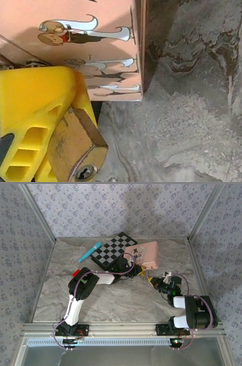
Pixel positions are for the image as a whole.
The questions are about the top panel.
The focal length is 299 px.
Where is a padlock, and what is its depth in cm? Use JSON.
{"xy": [78, 150], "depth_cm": 11.7}
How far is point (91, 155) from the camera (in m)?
0.114
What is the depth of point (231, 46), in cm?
17.4
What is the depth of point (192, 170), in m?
0.202
